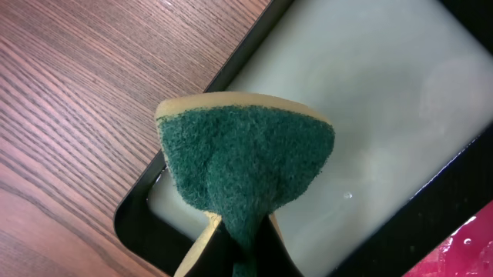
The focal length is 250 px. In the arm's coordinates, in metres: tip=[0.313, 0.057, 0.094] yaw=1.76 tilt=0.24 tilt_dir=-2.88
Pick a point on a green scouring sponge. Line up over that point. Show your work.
Green scouring sponge: at (247, 141)
Where the gripper would land: (244, 227)
Gap right in the image: about 0.001 m
Gap up in the image: about 0.036 m
Image right, in the arm's axes = (cos(yaw), sin(yaw)) = (cos(1.76), sin(1.76)) = (-0.188, 0.982)
Image up, in the arm's axes = (-sin(yaw), cos(yaw)) = (-0.982, -0.188)
Move = gap right * image right + gap up * image up = 0.001 * (-0.188, 0.982) + 0.036 * (-0.982, -0.188) = (-0.036, -0.006) m
Goal = tip + move = (0.313, 0.057) + (-0.036, -0.006) = (0.277, 0.051) m
Distance to move = sqrt((-0.036)^2 + (-0.006)^2) = 0.036 m
Lined up before moving (within 0.02 m)? 0.036 >= 0.02, so no
